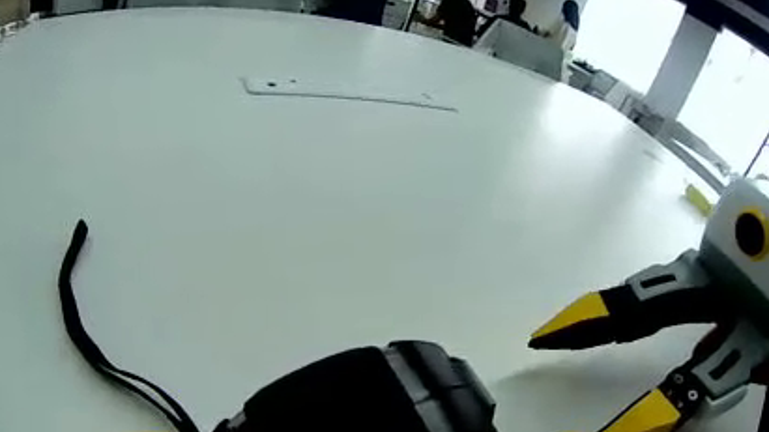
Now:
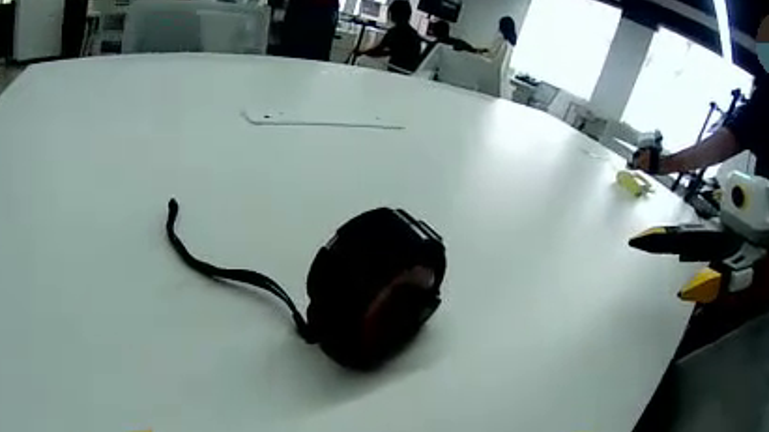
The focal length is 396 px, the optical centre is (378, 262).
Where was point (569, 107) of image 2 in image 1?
[626, 99]
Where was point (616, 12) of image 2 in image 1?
[680, 7]
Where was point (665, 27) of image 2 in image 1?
[728, 29]
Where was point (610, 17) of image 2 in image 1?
[674, 12]
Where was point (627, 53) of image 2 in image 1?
[688, 51]
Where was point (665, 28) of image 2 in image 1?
[728, 31]
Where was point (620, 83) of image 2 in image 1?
[679, 81]
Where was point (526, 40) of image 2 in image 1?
[587, 25]
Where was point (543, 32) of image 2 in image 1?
[604, 19]
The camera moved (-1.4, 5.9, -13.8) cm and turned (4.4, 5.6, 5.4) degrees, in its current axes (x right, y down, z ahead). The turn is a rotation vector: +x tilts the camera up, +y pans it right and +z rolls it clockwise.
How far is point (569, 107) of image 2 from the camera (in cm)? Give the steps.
Match in image 1: (626, 99)
Lens distortion: too large to triangulate
Depth by eye ≈ 502.6 cm
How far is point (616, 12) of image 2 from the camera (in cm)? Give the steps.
Match in image 1: (680, 7)
Lens distortion: too large to triangulate
Depth by eye ≈ 424.0 cm
